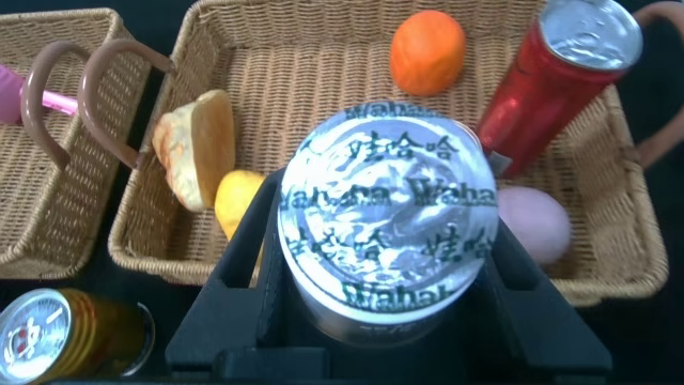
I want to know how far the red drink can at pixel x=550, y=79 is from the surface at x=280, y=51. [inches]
That's roughly 12.2 inches.

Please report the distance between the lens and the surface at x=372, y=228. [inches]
Looks like 2.7 inches.

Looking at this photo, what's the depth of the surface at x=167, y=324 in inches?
Approximately 12.2 inches.

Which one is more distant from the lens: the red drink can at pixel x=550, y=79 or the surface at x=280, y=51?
Probably the surface at x=280, y=51.

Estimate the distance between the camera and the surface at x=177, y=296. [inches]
Estimated at 12.6 inches.

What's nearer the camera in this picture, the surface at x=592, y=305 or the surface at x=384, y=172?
I'd say the surface at x=384, y=172.

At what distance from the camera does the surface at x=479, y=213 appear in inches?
That's 2.8 inches.

